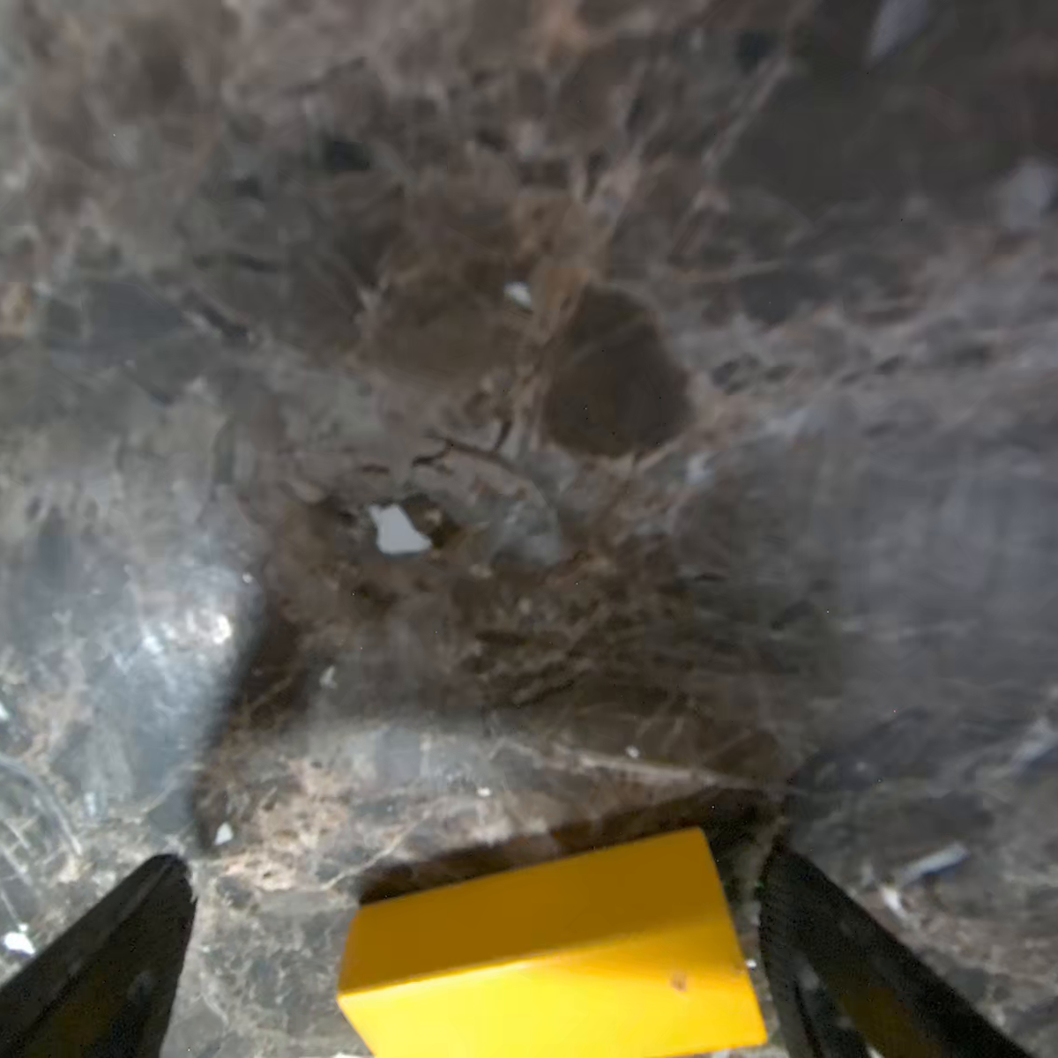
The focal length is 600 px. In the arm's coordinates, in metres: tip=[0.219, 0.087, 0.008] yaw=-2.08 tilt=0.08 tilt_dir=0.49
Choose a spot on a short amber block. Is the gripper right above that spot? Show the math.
Short amber block: at (554, 954)
Where the gripper would land: (471, 878)
Error right in the picture: about 0.013 m
Error up in the picture: about 0.000 m
Picture right, in the arm's axes = (cos(yaw), sin(yaw)) = (cos(-2.08), sin(-2.08)) = (-0.487, -0.873)
Picture up, in the arm's axes = (-sin(yaw), cos(yaw)) = (0.873, -0.487)
Move = error right * picture right + error up * picture up = 0.013 * (-0.487, -0.873) + 0.000 * (0.873, -0.487) = (-0.006, -0.011) m
New position = tip + move = (0.219, 0.087) + (-0.006, -0.011) = (0.213, 0.076) m
Distance to move = sqrt((-0.006)^2 + (-0.011)^2) = 0.013 m
Lined up (within 0.02 m)? 0.013 < 0.02, so yes
